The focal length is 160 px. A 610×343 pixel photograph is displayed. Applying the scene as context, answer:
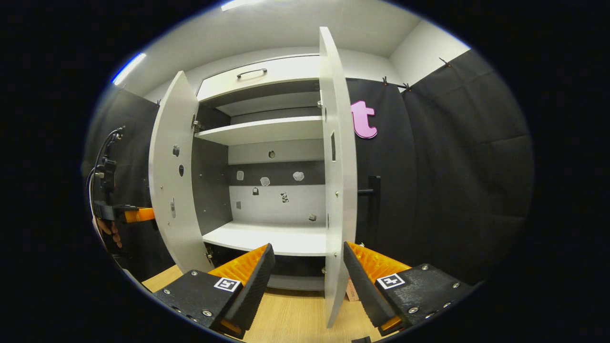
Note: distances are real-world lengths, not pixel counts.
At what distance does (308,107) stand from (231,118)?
0.348 metres

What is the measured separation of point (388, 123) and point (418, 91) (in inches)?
15.02

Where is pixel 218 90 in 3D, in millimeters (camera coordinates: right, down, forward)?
(-292, -321, 369)

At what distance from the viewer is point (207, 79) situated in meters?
0.379

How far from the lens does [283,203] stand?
23.71 inches

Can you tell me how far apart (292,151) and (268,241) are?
0.386 m

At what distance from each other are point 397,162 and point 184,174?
35.71 inches

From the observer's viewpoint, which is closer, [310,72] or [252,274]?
[252,274]

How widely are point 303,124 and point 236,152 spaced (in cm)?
37.0

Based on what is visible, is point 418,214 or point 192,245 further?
point 418,214

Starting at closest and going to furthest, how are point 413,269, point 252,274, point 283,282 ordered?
point 413,269, point 252,274, point 283,282

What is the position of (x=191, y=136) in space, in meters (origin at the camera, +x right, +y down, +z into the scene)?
(-0.375, -0.146, 0.380)

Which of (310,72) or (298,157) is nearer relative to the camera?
(310,72)

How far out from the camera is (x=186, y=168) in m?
0.365

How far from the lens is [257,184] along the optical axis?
605mm

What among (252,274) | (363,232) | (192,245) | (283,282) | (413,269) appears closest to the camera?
(413,269)

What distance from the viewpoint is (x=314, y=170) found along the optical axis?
588 millimetres

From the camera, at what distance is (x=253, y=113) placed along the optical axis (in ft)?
1.888

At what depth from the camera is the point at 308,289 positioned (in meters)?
0.430

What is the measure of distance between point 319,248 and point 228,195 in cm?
45.8

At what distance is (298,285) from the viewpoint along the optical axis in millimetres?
449

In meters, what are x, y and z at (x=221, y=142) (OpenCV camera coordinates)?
(-0.334, -0.148, 0.521)

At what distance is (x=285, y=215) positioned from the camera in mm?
603
